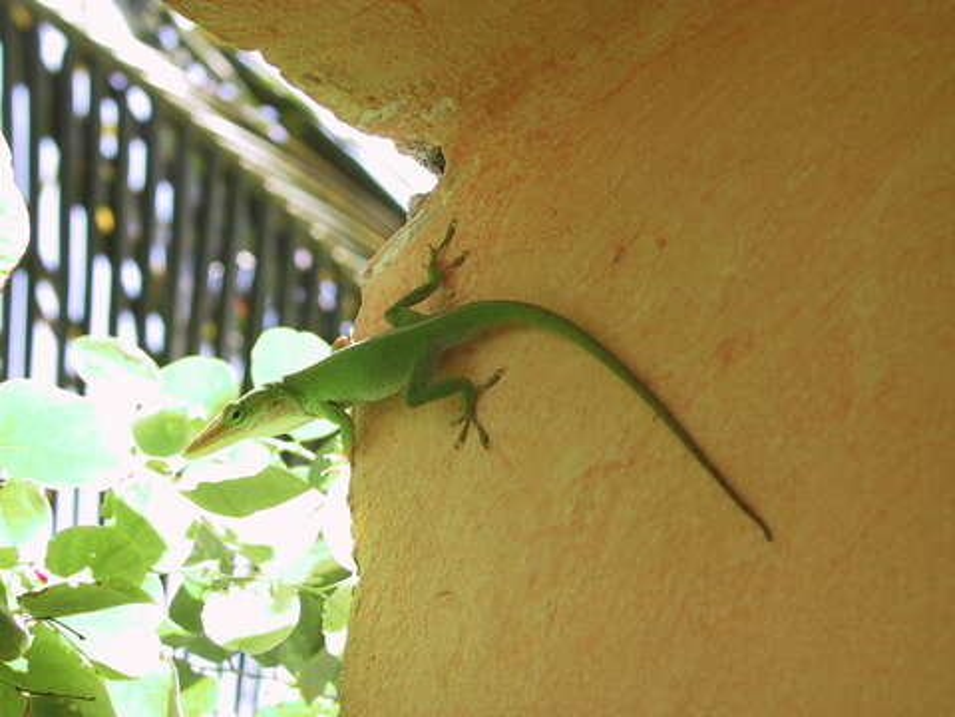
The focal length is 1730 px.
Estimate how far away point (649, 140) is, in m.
0.34
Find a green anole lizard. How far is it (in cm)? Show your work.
Pixel: (414, 375)
Edges: (184, 451), (633, 375)
Size in the image = √((633 − 184)² + (451 − 375)²) = 455 px
True size ≈ 10.6 cm
Depth = focal length × true size / size in the image = 1730 × 10.6 / 455 = 40.3 cm
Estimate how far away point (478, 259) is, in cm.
36.9
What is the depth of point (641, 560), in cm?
31.5
